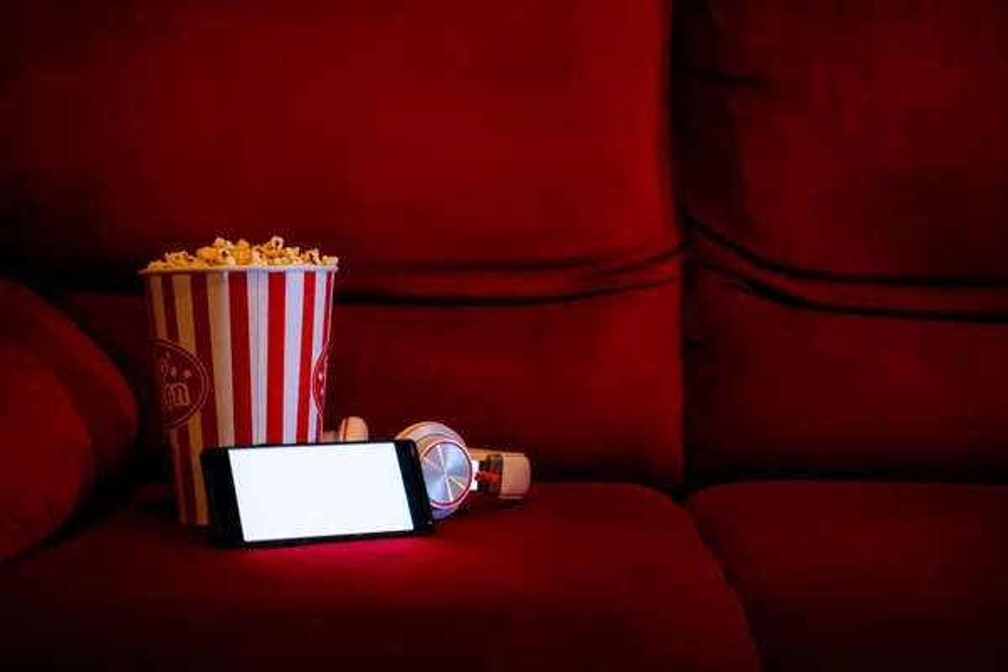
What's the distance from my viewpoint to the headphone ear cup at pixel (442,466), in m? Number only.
1.228
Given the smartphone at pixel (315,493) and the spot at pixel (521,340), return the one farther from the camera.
spot at pixel (521,340)
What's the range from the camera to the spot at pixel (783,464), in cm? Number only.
140.8
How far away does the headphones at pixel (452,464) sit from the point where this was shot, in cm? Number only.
123.2
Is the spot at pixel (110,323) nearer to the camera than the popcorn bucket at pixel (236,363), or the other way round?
popcorn bucket at pixel (236,363)
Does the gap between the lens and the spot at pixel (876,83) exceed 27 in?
yes
